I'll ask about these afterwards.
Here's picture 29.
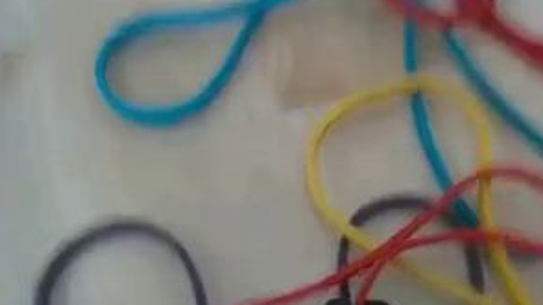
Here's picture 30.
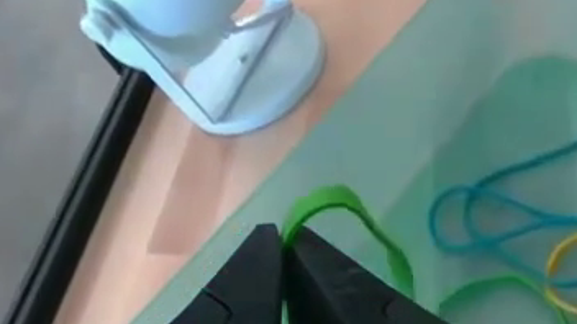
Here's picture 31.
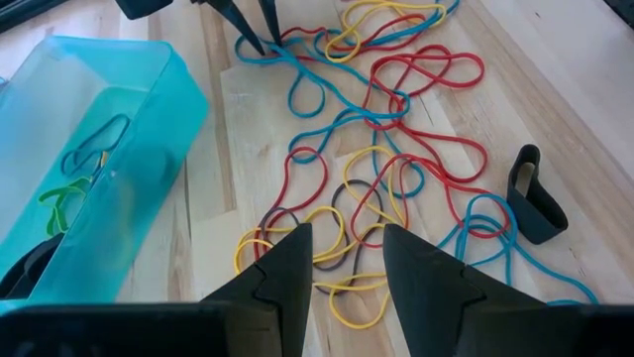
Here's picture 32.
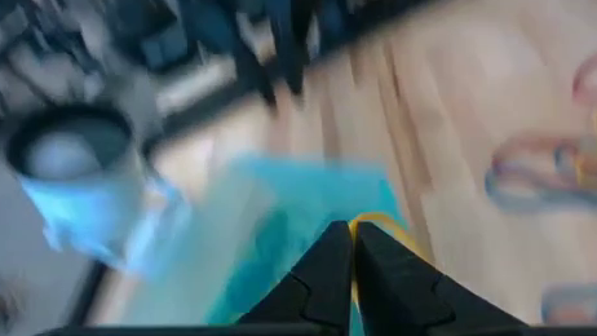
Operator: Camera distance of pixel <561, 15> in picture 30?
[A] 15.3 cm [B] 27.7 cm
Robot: B
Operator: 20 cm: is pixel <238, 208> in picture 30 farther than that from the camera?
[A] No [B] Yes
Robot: B
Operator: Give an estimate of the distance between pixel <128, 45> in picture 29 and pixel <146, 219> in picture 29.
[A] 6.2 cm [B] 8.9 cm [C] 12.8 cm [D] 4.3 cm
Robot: D
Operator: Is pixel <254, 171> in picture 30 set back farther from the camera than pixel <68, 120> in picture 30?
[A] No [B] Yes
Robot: A
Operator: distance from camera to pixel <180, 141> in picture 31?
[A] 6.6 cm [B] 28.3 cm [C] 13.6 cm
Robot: B
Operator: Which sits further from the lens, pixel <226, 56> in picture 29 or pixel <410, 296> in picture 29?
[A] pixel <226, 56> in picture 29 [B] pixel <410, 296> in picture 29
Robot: A
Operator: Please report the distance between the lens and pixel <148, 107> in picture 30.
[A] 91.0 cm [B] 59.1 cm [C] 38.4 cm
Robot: C
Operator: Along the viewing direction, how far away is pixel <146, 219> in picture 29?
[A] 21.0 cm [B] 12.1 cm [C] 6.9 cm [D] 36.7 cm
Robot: B
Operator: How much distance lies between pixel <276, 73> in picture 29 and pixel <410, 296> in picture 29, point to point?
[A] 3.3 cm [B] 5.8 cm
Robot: B
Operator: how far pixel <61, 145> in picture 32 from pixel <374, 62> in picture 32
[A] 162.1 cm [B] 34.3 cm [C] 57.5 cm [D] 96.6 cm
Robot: B
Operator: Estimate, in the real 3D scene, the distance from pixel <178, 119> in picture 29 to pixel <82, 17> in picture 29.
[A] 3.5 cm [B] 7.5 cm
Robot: A
